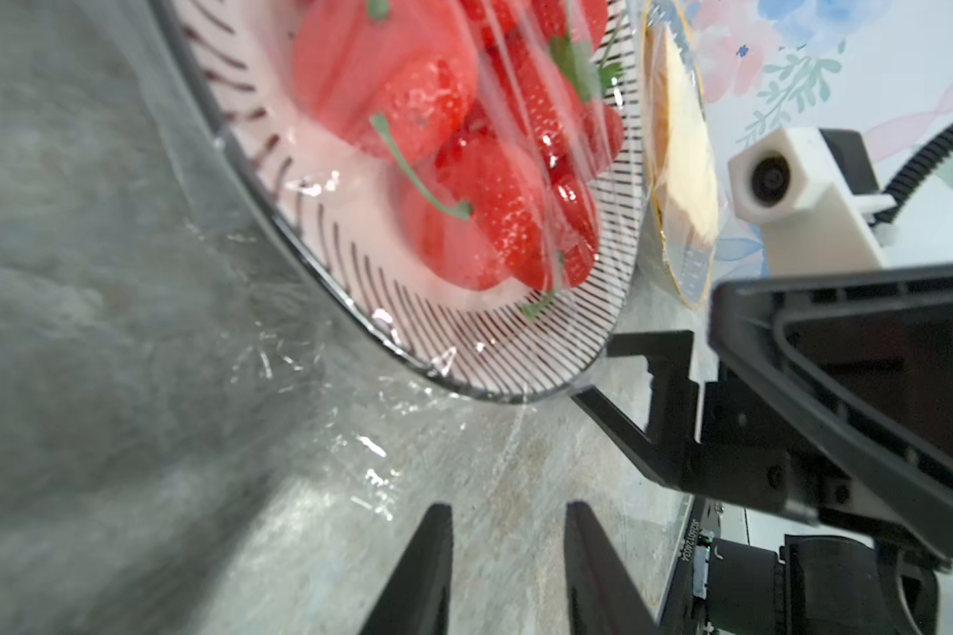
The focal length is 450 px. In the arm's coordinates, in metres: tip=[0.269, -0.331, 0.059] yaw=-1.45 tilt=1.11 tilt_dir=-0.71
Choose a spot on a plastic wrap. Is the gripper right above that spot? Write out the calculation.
Plastic wrap: pixel (394, 17)
Where the gripper would land: (372, 484)
Gap right in the picture: about -0.035 m (as if seen from straight overhead; perspective puts the point's pixel right of the landing spot)
Gap up in the picture: about 0.091 m
Picture right, in the arm's axes = (cos(yaw), sin(yaw)) = (cos(-1.45), sin(-1.45)) = (0.121, -0.993)
Picture up, in the arm's axes = (-sin(yaw), cos(yaw)) = (0.993, 0.121)
Move = gap right * picture right + gap up * picture up = -0.035 * (0.121, -0.993) + 0.091 * (0.993, 0.121) = (0.086, 0.046) m
New position = tip + move = (0.269, -0.331) + (0.086, 0.046) = (0.355, -0.285) m
Distance to move = sqrt(0.086^2 + 0.046^2) = 0.098 m
Lined up (within 0.02 m)? 0.098 >= 0.02, so no
